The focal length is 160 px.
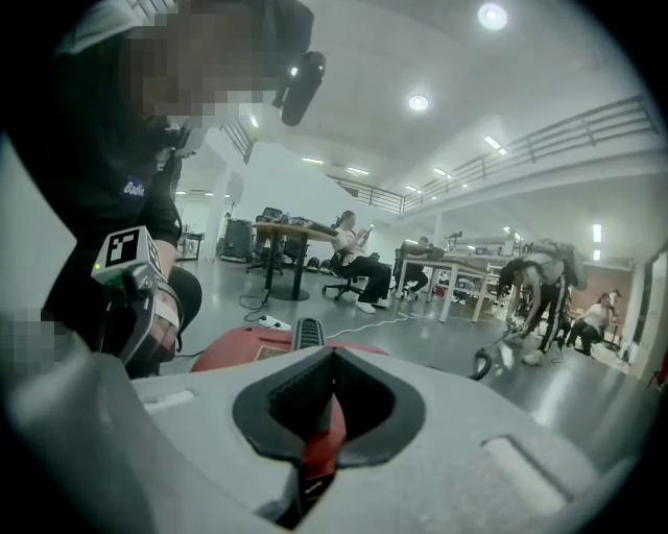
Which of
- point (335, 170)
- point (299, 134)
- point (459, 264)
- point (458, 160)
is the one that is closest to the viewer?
point (459, 264)

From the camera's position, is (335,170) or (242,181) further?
(335,170)

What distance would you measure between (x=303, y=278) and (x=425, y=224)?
4576 millimetres

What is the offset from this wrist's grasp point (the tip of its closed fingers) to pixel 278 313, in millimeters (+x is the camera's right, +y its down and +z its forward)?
(-463, 321, 1123)

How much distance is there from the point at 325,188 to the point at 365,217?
139.2cm

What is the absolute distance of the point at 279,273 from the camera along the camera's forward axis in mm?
3007

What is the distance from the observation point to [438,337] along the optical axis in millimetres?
1174

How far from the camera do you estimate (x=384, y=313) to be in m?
1.677

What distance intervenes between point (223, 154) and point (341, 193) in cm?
311.6

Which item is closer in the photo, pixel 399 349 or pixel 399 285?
pixel 399 349

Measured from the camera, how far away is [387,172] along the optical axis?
6658 millimetres

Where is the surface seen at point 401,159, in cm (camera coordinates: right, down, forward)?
(271.2, -449.2, 545.4)

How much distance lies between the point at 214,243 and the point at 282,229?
9.161 feet

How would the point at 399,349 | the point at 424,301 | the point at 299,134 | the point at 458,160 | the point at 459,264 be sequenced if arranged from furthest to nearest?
the point at 299,134 > the point at 458,160 > the point at 424,301 > the point at 459,264 > the point at 399,349

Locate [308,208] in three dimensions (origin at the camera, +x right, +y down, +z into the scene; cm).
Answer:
(-67.0, -149.7, 375.5)

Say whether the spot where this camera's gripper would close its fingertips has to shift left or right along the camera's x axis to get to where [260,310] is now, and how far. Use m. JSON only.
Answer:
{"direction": "left", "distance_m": 0.615}

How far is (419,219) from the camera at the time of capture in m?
4.661

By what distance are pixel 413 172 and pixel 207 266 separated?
805.4cm

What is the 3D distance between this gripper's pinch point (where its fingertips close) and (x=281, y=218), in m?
1.567

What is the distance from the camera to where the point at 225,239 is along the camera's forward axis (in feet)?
10.456

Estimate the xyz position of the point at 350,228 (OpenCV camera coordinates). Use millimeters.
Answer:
(197, -522, 2057)

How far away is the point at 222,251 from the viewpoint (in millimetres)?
3203

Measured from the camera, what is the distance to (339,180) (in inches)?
220.22

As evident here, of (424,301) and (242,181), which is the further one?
(242,181)

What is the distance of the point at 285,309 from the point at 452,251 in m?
4.063

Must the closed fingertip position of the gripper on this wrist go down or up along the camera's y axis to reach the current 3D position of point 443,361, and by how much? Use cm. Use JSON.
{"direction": "down", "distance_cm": 54.8}

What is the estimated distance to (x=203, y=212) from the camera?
13.416ft
